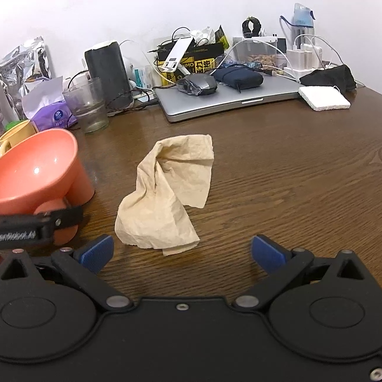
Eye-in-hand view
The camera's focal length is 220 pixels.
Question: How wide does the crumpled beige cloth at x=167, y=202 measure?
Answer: ~73 mm.

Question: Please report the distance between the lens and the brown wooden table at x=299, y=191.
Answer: ~204 mm.

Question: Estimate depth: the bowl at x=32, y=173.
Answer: ~248 mm.

